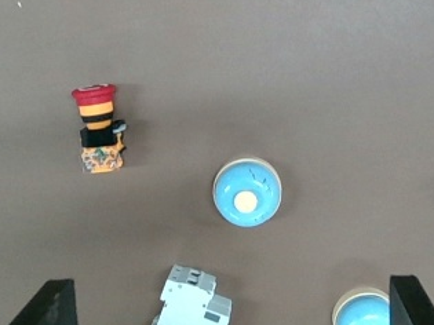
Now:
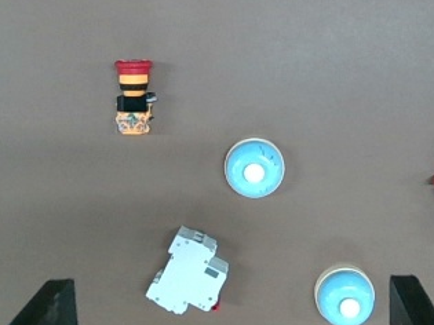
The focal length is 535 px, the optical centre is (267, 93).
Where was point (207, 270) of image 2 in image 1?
[206, 315]
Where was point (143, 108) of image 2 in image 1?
[111, 140]
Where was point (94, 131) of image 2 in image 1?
[60, 173]
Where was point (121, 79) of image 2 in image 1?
[82, 110]
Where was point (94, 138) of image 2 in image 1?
[62, 178]
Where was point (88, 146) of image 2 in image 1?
[58, 188]
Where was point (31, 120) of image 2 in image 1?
out of view
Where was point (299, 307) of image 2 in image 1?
out of view
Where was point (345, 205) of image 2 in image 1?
[356, 223]
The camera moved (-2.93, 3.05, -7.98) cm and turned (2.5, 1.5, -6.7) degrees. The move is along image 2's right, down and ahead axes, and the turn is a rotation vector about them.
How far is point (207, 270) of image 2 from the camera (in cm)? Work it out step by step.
Match in image 1: (206, 315)
Lens distortion: small
Corrected for the turn = (206, 315) rotated by (-2.5, -1.5, 6.7) degrees = (163, 334)
Parallax in y = 334 - 270 = 64 px
Pixels from centre = 334 - 93 = 241 px
Depth = (focal length * move down - pixels from centre * move ahead) / parallax = (535 * 3.05 - 241 * (-7.98)) / 64 = (1631.75 - (-1923.18)) / 64 = 3554.93 / 64 = 55.5 cm
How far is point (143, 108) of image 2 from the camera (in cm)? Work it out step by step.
Match in image 1: (111, 140)
Lens distortion: small
Corrected for the turn = (111, 140) rotated by (-2.5, -1.5, 6.7) degrees = (89, 144)
Parallax in x = 89 - 143 = -54 px
Pixels from centre = 89 - 267 = -178 px
Depth = (focal length * move right - pixels from centre * move ahead) / parallax = (535 * (-2.93) - (-178) * (-7.98)) / (-54) = (-1567.55 - 1420.44) / (-54) = -2987.99 / (-54) = 55.3 cm
